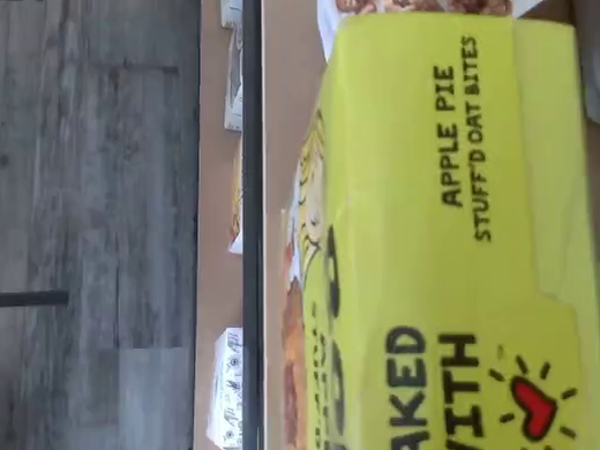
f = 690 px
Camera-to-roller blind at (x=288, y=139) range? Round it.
no roller blind visible

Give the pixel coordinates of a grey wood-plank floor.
(x=47, y=169)

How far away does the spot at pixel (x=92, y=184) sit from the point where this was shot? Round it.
~101 cm

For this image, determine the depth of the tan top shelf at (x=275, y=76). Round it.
~30 cm

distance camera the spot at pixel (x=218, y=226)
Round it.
~95 cm

